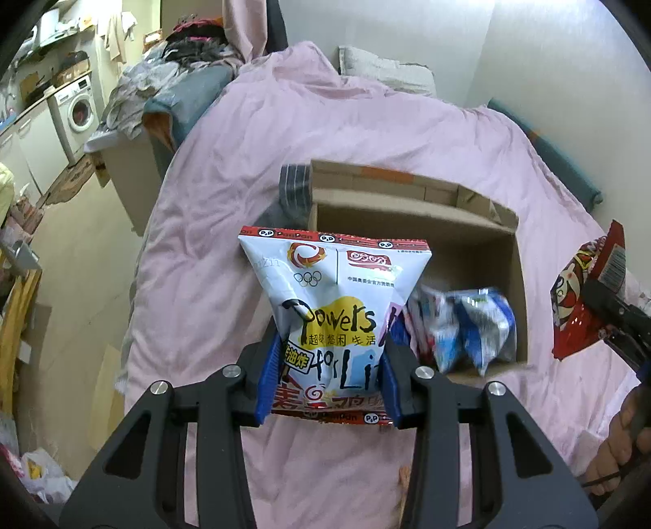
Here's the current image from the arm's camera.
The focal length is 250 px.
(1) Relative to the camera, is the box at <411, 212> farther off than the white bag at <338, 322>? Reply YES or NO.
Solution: YES
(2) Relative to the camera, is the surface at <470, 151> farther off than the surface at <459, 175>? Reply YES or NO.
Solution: YES
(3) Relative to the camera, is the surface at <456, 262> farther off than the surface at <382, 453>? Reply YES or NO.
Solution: YES
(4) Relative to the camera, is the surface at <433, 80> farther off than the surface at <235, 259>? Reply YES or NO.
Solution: YES
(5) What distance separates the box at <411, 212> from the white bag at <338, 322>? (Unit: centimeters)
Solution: 19.4
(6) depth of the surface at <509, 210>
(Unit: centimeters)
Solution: 29.2
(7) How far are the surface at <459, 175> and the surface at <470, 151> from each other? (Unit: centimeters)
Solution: 23.7
